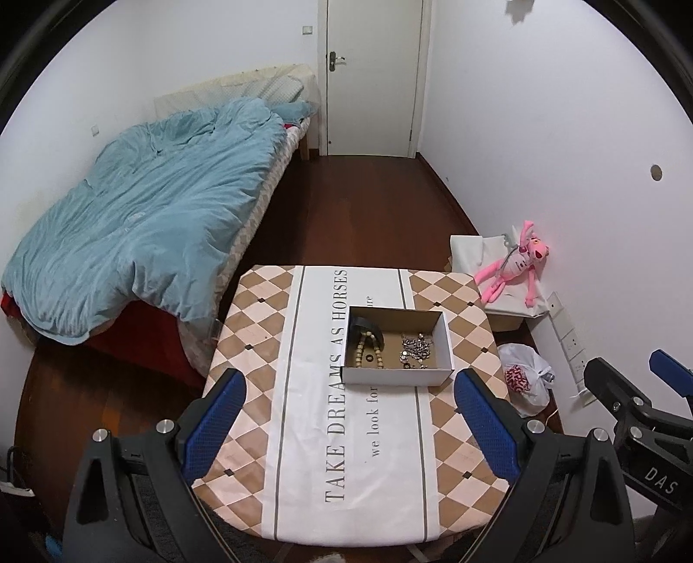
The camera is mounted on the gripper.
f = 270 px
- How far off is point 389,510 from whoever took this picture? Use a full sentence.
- The camera is separated from point 389,510 by 293 millimeters.
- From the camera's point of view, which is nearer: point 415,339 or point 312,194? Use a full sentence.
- Of point 312,194 and point 415,339, the one nearer the lens is point 415,339.
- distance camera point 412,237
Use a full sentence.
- The range from the camera to point 412,237 is 1445 millimeters.
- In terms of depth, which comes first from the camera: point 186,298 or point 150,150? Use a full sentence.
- Of point 150,150 and point 186,298, the one nearer the lens is point 186,298.
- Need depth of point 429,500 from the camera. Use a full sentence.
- The distance between the lens and point 429,500 is 301 millimeters.
